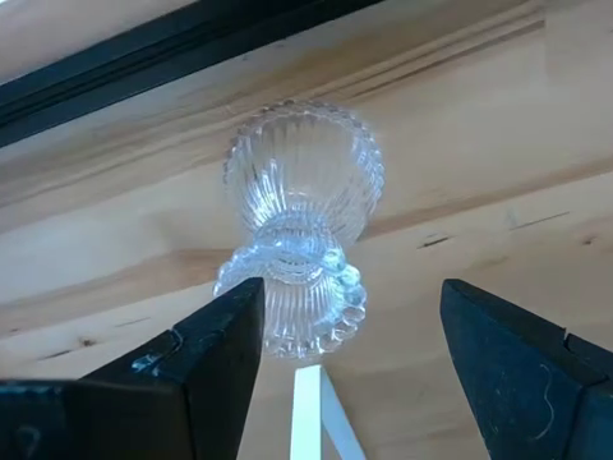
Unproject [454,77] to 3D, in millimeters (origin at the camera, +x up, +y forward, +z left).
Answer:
(60, 161, -58)

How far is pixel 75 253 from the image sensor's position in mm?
206

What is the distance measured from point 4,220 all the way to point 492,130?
226 mm

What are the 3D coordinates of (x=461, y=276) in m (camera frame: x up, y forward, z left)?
(-0.023, 0.204, -0.078)

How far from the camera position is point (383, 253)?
0.200m

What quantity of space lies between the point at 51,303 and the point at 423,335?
201mm

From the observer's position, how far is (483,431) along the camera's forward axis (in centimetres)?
8.6

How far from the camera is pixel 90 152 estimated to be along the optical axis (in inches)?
7.14

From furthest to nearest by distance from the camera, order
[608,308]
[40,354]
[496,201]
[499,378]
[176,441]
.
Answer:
[40,354] → [608,308] → [496,201] → [499,378] → [176,441]

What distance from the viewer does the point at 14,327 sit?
0.758ft

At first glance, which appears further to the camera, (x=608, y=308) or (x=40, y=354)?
(x=40, y=354)

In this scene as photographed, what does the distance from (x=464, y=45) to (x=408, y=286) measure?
113 millimetres

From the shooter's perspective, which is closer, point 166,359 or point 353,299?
point 166,359

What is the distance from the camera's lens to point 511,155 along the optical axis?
17.4cm

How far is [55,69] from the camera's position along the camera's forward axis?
0.147 metres

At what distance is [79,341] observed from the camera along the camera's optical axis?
235mm

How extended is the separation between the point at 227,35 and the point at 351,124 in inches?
2.31

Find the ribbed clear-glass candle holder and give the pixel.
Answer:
(298, 222)
